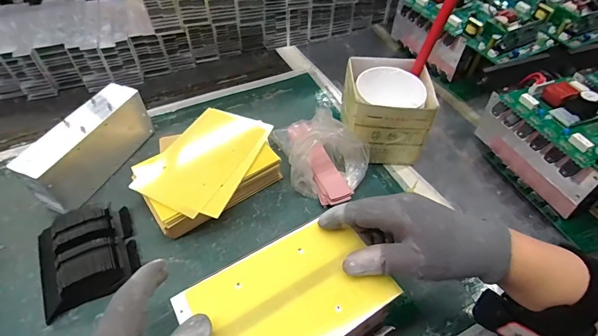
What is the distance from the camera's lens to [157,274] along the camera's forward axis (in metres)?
0.29

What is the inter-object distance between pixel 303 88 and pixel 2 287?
497mm

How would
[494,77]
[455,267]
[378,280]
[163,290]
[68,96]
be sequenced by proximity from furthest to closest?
[68,96]
[494,77]
[163,290]
[378,280]
[455,267]

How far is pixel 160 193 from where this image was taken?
40.8cm

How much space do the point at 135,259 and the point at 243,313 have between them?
192mm

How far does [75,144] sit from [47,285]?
163 mm

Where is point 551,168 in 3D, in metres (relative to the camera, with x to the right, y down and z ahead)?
(0.313, 0.000, 0.429)

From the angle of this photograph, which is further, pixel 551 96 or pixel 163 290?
pixel 551 96

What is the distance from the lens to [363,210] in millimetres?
305

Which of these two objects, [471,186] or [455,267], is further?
[471,186]

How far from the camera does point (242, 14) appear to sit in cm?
59.9

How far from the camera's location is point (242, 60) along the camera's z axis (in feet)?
2.24

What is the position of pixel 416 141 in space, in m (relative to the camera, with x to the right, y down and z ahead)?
(0.160, -0.037, 0.472)

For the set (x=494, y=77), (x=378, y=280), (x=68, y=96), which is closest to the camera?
(x=378, y=280)

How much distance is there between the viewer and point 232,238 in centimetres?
43.5

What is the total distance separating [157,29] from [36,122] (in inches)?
9.78

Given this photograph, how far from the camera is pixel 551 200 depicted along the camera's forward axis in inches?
17.61

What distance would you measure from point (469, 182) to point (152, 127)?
1.572 ft

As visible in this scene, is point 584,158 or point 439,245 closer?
point 439,245

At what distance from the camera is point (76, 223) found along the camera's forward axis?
40.6 centimetres

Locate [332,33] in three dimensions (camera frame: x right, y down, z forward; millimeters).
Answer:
(71, -283, 726)

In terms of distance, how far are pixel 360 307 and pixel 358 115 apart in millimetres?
237

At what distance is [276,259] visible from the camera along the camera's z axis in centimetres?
32.0
